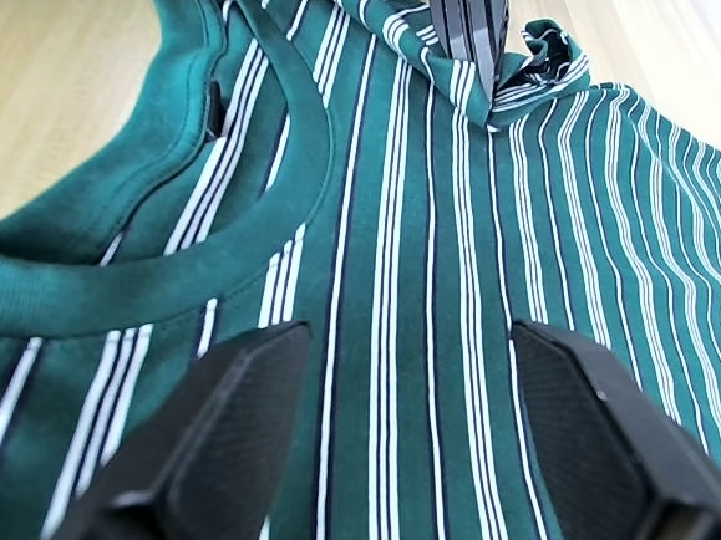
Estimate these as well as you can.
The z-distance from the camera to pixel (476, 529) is 13 cm.
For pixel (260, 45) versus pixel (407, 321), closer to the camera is pixel (407, 321).
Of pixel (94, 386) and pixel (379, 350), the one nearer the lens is pixel (94, 386).
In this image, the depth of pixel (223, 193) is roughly 15 cm.
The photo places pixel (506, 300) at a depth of 18 cm.
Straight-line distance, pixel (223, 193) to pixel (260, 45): 9 cm.
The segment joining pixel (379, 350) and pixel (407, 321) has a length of 2 cm.
